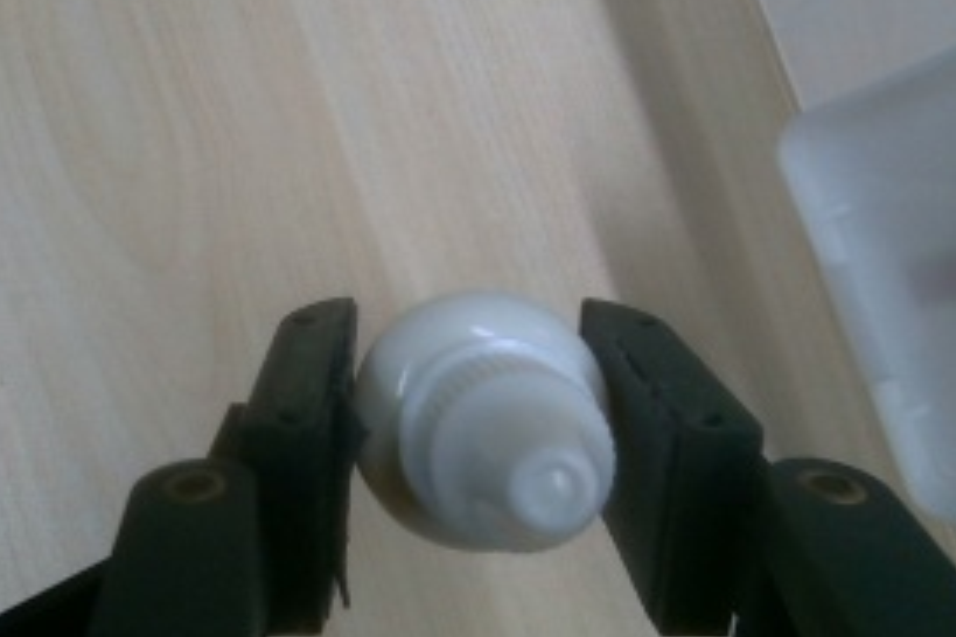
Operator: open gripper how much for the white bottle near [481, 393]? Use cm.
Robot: 3
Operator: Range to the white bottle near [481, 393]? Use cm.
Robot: 8
